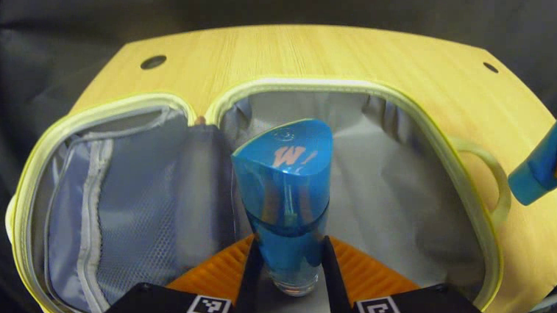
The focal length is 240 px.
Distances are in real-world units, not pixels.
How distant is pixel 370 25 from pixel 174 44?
0.482 m

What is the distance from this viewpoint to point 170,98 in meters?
0.254

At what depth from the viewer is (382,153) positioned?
26.0 centimetres

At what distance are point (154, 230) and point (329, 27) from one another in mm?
567

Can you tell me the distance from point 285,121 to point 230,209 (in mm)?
139

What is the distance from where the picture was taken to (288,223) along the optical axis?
93 millimetres

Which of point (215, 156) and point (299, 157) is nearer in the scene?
point (299, 157)

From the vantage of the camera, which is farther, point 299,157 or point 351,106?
point 351,106

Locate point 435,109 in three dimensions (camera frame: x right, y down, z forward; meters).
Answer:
(0.256, -0.082, 0.316)

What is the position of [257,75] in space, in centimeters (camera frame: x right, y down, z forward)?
(-3.9, -16.0, 38.8)

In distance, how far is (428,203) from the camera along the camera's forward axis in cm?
21.2

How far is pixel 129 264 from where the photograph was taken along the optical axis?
0.574 ft

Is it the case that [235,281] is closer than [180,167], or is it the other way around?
[235,281]

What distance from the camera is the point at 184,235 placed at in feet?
0.552

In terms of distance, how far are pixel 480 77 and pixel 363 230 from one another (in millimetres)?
523

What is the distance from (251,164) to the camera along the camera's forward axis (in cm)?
8.0

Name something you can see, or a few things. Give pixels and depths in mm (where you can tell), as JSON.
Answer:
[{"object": "suitcase", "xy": [382, 177], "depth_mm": 244}, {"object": "blue bottle", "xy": [285, 192], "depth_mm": 82}, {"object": "side handle", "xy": [500, 180]}, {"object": "mesh pocket", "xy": [110, 214]}]

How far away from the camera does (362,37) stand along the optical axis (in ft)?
1.496
